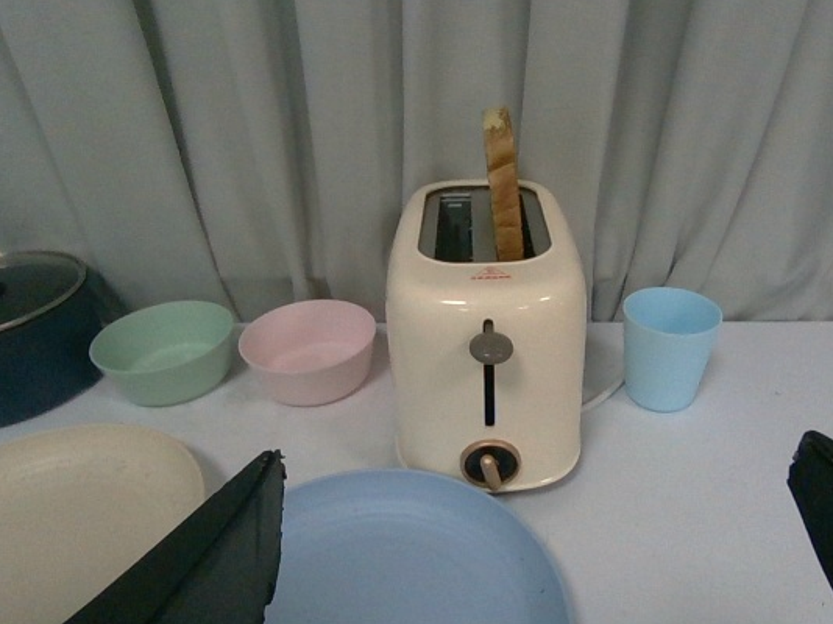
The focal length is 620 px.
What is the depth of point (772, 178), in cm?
52.1
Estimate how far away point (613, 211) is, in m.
0.546
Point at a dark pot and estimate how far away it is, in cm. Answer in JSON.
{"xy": [30, 311], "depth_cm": 49.5}
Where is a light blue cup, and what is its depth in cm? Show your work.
Pixel: (654, 361)
Opposite edges: (672, 287), (672, 411)
Size in the image = 411 − 287 = 124 px
Real size ≈ 10.2 cm
Depth = focal length × real size ÷ size in the image = 620 × 10.2 ÷ 124 = 51.0 cm
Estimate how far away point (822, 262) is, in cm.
57.0
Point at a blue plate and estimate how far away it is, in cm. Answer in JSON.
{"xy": [411, 576], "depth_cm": 37.4}
